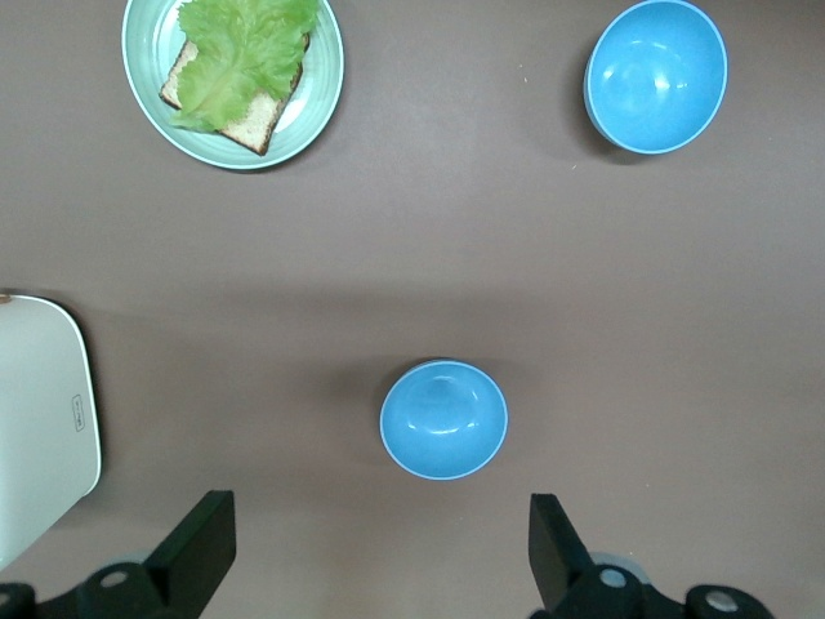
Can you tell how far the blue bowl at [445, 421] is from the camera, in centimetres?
approx. 56.7 cm

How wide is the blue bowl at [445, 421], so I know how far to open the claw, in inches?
approx. 5.3 in

